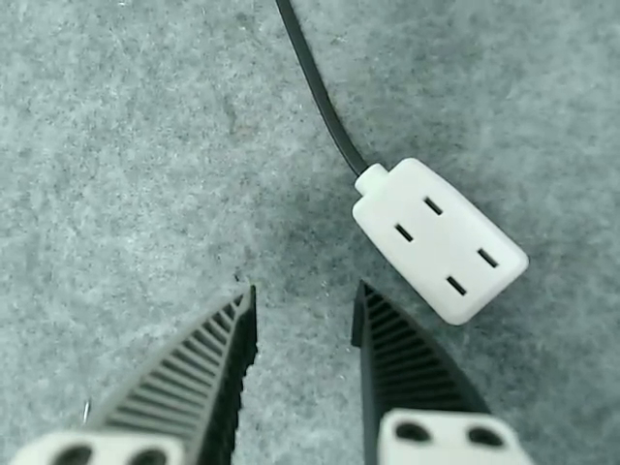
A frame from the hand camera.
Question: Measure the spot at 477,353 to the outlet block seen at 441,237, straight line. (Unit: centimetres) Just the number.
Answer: 4.5

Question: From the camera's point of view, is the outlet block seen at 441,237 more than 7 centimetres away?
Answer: Yes.

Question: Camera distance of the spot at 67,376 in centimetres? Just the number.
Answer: 18.0

